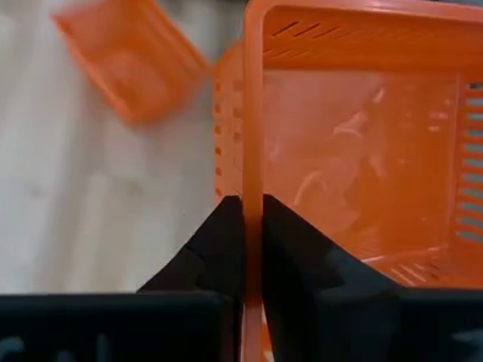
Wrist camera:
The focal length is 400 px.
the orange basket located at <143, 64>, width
157 millimetres
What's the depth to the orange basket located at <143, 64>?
493 millimetres
